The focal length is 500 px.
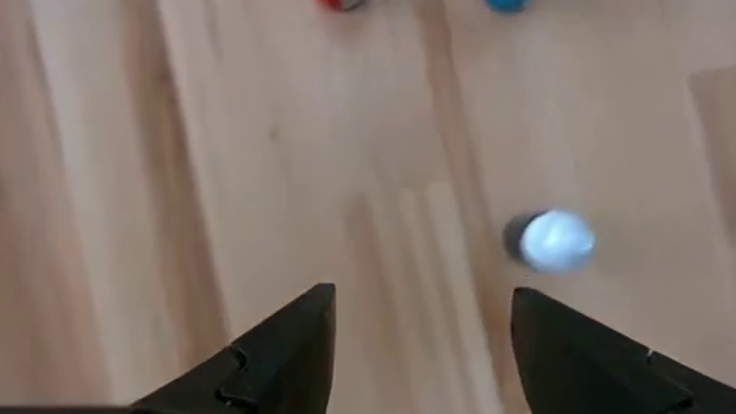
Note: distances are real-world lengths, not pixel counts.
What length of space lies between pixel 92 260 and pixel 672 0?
0.732 feet

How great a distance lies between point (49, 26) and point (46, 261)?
0.081 metres

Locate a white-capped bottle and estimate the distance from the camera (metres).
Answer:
(553,240), 0.132 metres

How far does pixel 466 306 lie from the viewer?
0.167 m

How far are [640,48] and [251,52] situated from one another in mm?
138

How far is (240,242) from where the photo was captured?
170 millimetres

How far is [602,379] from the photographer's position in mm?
69

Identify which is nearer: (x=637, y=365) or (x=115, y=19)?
(x=637, y=365)

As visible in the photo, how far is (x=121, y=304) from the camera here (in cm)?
16.9

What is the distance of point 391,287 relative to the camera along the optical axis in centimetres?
16.8

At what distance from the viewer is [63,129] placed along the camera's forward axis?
17.4 centimetres

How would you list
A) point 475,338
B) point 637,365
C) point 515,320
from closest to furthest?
point 637,365
point 515,320
point 475,338

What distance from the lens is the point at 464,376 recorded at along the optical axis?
0.542 feet

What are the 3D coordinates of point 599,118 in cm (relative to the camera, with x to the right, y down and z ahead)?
(8.2, -3.1, 17.2)

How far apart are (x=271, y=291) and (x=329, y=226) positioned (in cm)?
2.9

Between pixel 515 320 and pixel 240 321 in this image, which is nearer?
pixel 515 320

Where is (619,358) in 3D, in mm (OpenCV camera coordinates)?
(37, 22, 71)

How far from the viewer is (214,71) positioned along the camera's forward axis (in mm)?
175
